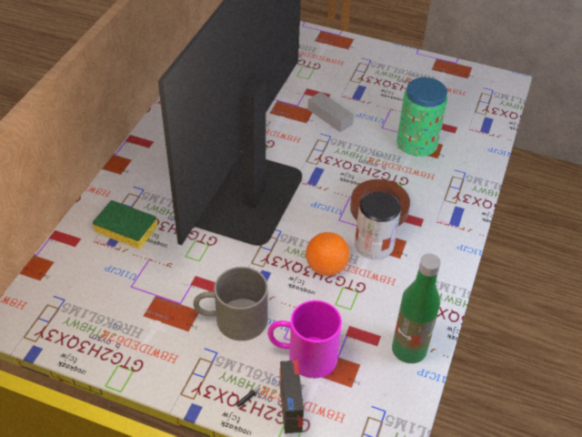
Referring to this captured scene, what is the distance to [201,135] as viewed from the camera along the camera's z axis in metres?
1.239

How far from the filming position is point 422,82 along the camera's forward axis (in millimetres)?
1600

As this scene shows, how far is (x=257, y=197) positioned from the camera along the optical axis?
1.541 m

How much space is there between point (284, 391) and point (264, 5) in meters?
0.634

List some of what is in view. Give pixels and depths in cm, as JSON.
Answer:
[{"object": "sponge", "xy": [125, 224], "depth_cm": 148.2}, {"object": "can", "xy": [376, 225], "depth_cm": 140.6}]

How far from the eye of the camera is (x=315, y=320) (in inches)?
51.81

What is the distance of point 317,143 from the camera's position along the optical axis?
1.690 m

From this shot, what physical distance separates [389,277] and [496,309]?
922mm

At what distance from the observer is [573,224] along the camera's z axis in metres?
2.494

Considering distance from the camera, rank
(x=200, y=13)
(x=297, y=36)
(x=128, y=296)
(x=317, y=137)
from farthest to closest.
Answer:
(x=200, y=13) → (x=317, y=137) → (x=297, y=36) → (x=128, y=296)

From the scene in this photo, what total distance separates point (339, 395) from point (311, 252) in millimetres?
261

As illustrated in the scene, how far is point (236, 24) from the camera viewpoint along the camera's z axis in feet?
4.093

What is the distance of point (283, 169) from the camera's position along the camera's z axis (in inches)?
63.72

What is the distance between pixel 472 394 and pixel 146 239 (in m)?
1.032

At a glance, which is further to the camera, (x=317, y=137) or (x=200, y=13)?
(x=200, y=13)

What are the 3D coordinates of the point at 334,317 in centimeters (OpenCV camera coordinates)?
(6.9, 15.9, 128.4)

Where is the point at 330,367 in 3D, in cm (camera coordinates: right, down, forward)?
(6.4, 24.2, 129.8)
